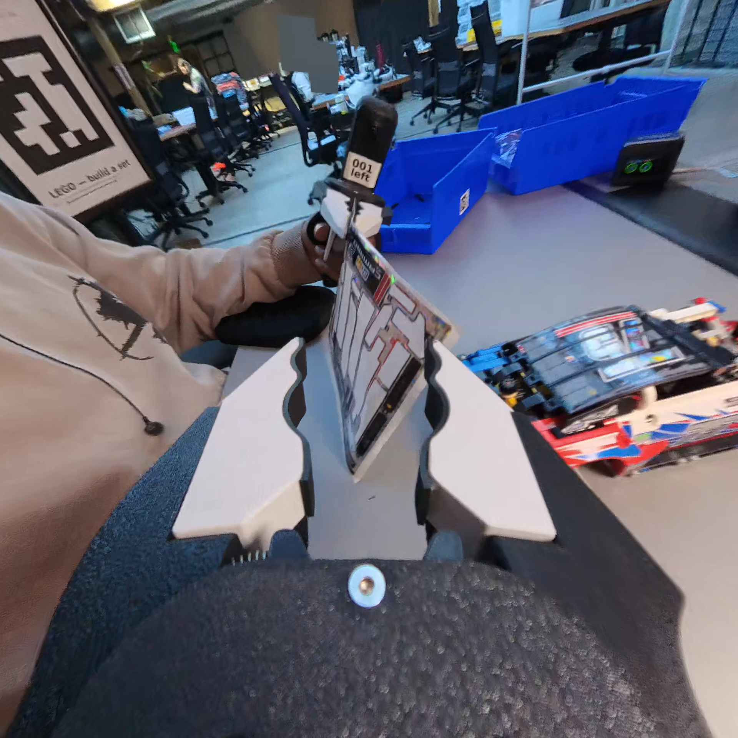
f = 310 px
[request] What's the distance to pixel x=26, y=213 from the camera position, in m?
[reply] The depth is 0.330 meters.
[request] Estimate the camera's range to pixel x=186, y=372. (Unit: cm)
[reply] Somewhere near 35.5 centimeters.
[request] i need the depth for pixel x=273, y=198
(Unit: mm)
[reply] Pixel x=273, y=198 sits about 3738 millimeters away.
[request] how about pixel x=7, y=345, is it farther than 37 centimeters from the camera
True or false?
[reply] false
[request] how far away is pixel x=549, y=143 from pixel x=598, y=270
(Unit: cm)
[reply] Estimated: 29.2 centimeters.
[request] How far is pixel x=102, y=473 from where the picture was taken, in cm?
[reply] Approximately 23.7 centimeters.
